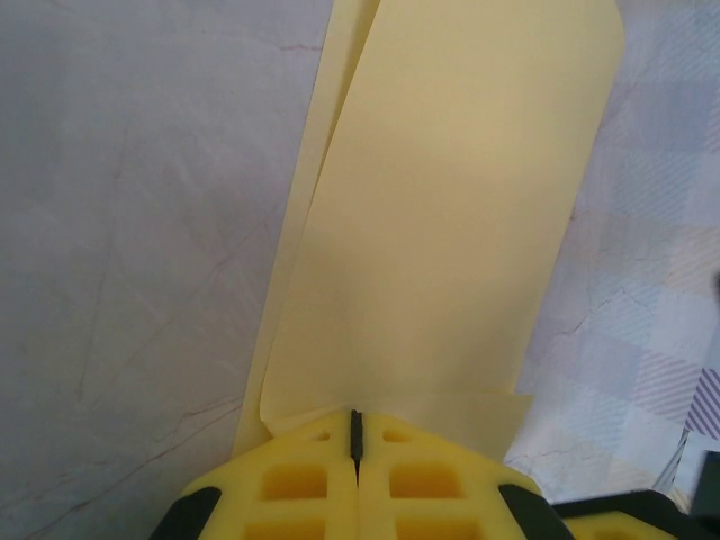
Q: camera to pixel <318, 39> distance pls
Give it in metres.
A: 0.067
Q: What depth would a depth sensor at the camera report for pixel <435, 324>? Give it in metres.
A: 0.109
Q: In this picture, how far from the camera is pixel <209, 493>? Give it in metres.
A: 0.060
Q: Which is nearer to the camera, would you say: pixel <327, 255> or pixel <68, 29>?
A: pixel <68, 29>
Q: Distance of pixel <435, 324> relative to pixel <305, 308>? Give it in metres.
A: 0.043
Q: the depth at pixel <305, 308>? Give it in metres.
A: 0.079
